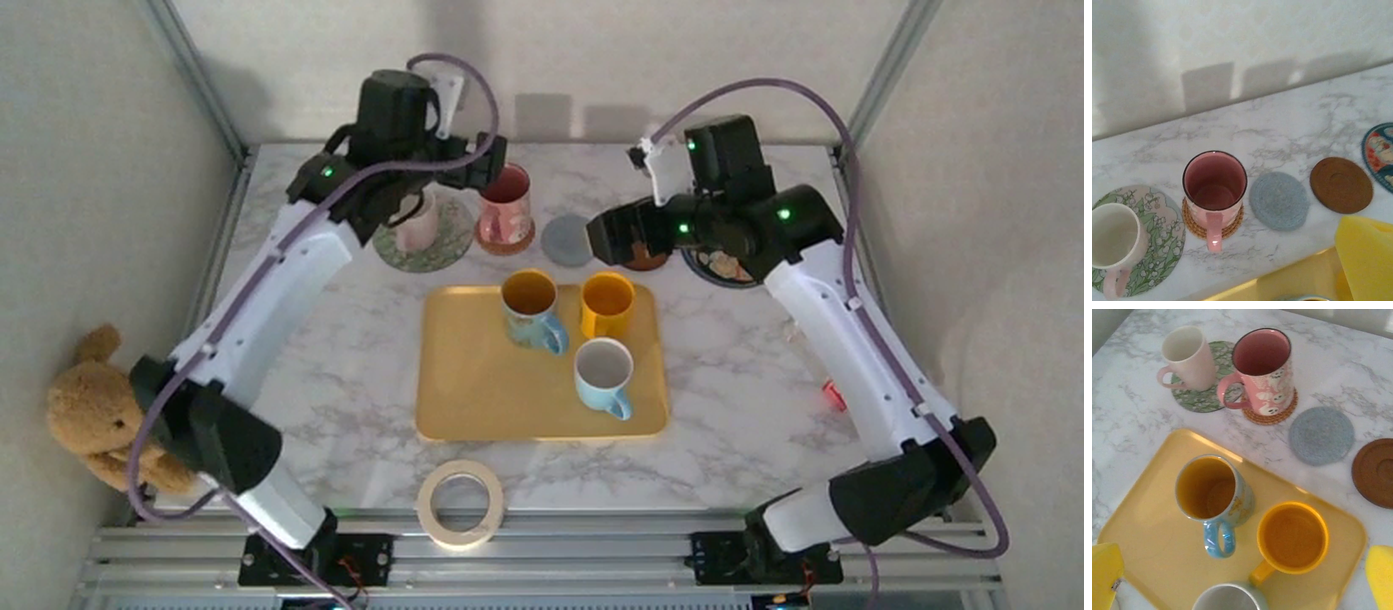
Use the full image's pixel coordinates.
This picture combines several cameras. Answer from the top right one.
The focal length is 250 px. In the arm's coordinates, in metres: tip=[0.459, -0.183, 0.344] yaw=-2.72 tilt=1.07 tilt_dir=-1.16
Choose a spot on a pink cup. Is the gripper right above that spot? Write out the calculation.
Pink cup: at (1214, 186)
Spot straight below the gripper: (1209, 283)
Gap right in the image ≈ 0.007 m
Gap up in the image ≈ 0.152 m
Image right, in the arm's axes = (cos(yaw), sin(yaw)) = (cos(-2.72), sin(-2.72)) = (-0.912, -0.409)
Image up, in the arm's axes = (-sin(yaw), cos(yaw)) = (0.409, -0.912)
Move = gap right · image right + gap up · image up = 0.007 · (-0.912, -0.409) + 0.152 · (0.409, -0.912) = (0.056, -0.141) m
New position = tip + move = (0.459, -0.183) + (0.056, -0.141) = (0.515, -0.324) m
Length of the move = √(0.056² + (-0.141)²) = 0.152 m
Lined up (within 0.02 m)? 0.152 ≥ 0.02, so no
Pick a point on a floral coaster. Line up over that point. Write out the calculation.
Floral coaster: at (1162, 212)
Spot straight below the gripper: (1209, 283)
Gap right in the image ≈ -0.083 m
Gap up in the image ≈ 0.110 m
Image right, in the arm's axes = (cos(yaw), sin(yaw)) = (cos(-2.72), sin(-2.72)) = (-0.912, -0.409)
Image up, in the arm's axes = (-sin(yaw), cos(yaw)) = (0.409, -0.912)
Move = gap right · image right + gap up · image up = -0.083 · (-0.912, -0.409) + 0.110 · (0.409, -0.912) = (0.121, -0.066) m
New position = tip + move = (0.459, -0.183) + (0.121, -0.066) = (0.580, -0.249) m
Length of the move = √(0.121² + (-0.066)²) = 0.138 m
Lined up before the move (within 0.02 m)? 0.138 ≥ 0.02, so no
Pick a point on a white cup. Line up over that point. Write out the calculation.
White cup: at (1112, 237)
Spot straight below the gripper: (1209, 283)
Gap right in the image ≈ -0.163 m
Gap up in the image ≈ 0.064 m
Image right, in the arm's axes = (cos(yaw), sin(yaw)) = (cos(-2.72), sin(-2.72)) = (-0.912, -0.409)
Image up, in the arm's axes = (-sin(yaw), cos(yaw)) = (0.409, -0.912)
Move = gap right · image right + gap up · image up = -0.163 · (-0.912, -0.409) + 0.064 · (0.409, -0.912) = (0.175, 0.008) m
New position = tip + move = (0.459, -0.183) + (0.175, 0.008) = (0.634, -0.175) m
Length of the move = √(0.175² + 0.008²) = 0.175 m
Lined up before the move (within 0.02 m)? 0.175 ≥ 0.02, so no
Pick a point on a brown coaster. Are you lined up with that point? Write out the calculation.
Brown coaster: at (1341, 184)
Spot straight below the gripper: (1209, 283)
Gap right in the image ≈ 0.238 m
Gap up in the image ≈ 0.163 m
Image right, in the arm's axes = (cos(yaw), sin(yaw)) = (cos(-2.72), sin(-2.72)) = (-0.912, -0.409)
Image up, in the arm's axes = (-sin(yaw), cos(yaw)) = (0.409, -0.912)
Move = gap right · image right + gap up · image up = 0.238 · (-0.912, -0.409) + 0.163 · (0.409, -0.912) = (-0.150, -0.246) m
New position = tip + move = (0.459, -0.183) + (-0.150, -0.246) = (0.309, -0.429) m
Length of the move = √((-0.150)² + (-0.246)²) = 0.288 m
Lined up (within 0.02 m)? 0.288 ≥ 0.02, so no
